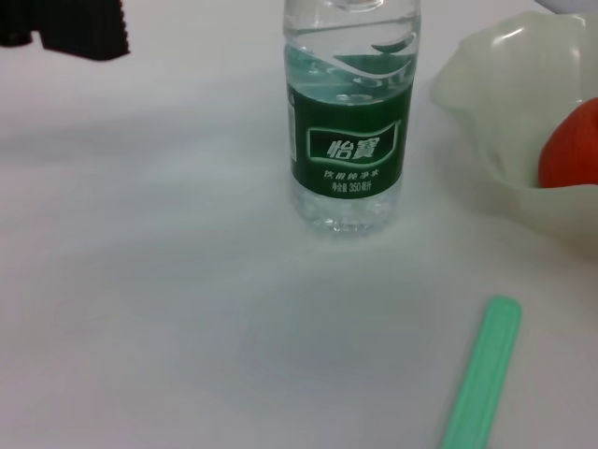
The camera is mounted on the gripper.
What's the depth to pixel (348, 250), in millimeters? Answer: approx. 293 millimeters
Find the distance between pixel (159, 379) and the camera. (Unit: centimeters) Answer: approx. 24.0 centimeters
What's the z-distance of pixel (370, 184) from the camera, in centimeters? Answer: approx. 27.4 centimeters
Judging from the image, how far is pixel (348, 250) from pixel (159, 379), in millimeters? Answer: approx. 112 millimeters
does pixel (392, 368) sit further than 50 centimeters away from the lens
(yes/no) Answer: no
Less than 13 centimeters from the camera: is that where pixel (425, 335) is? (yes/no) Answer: no
